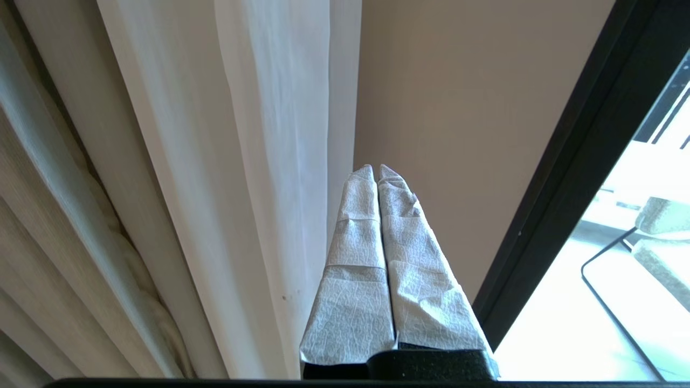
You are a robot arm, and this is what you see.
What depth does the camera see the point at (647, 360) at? Roughly 137 cm
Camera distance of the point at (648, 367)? Roughly 135 cm
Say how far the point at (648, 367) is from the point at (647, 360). Roughly 3 cm
